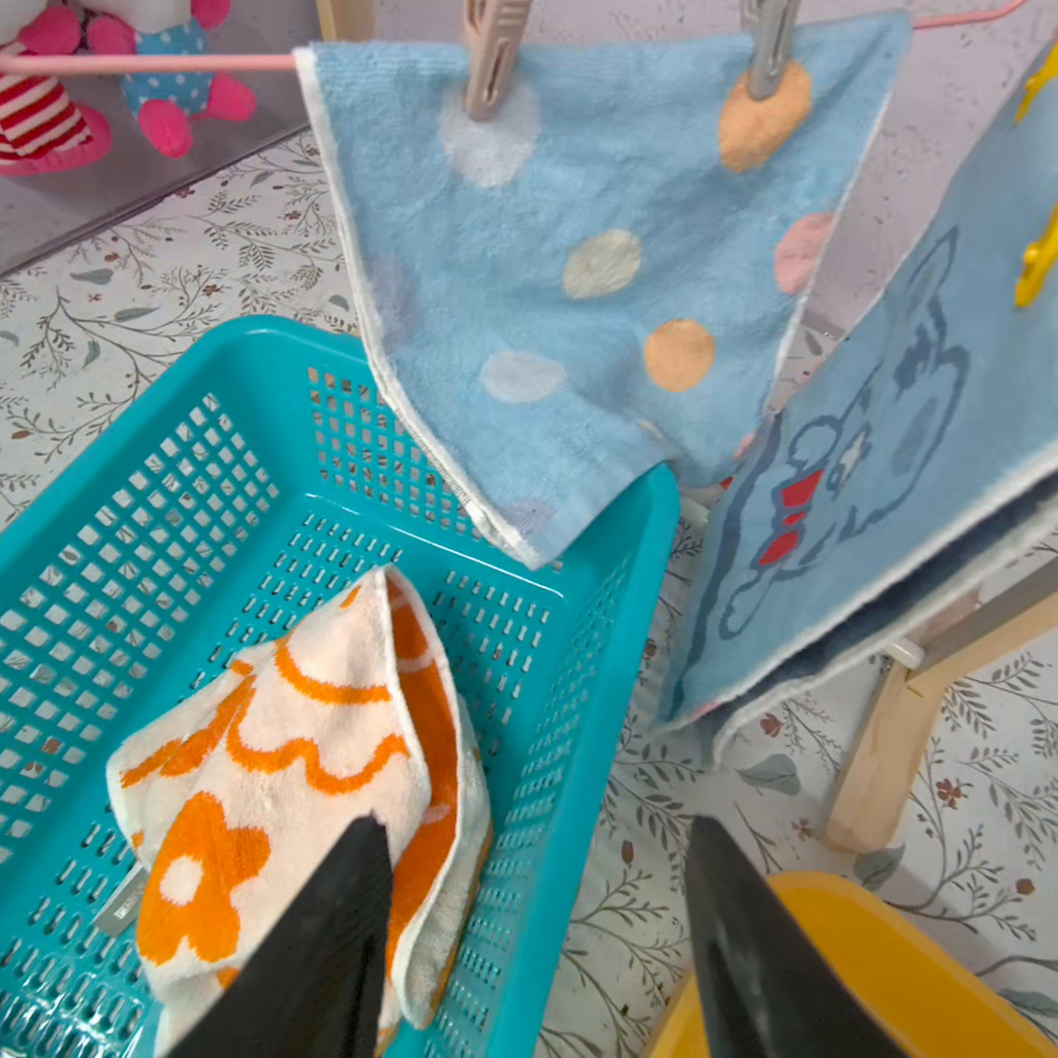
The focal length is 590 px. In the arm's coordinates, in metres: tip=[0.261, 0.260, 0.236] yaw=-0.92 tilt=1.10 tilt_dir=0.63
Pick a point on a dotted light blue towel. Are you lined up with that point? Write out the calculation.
Dotted light blue towel: at (593, 271)
Going straight down, the gripper lands at: (521, 921)
Offset right in the image ≈ 0.030 m
Offset up in the image ≈ 0.262 m
Image right, in the arm's axes = (cos(yaw), sin(yaw)) = (cos(-0.92), sin(-0.92)) = (0.606, -0.796)
Image up, in the arm's axes = (-sin(yaw), cos(yaw)) = (0.796, 0.606)
Move = offset right × image right + offset up × image up = 0.030 × (0.606, -0.796) + 0.262 × (0.796, 0.606) = (0.227, 0.135) m
Goal = tip + move = (0.261, 0.260) + (0.227, 0.135) = (0.488, 0.395) m
Distance to move = √(0.227² + 0.135²) = 0.264 m
Lined up (within 0.02 m)? 0.264 ≥ 0.02, so no
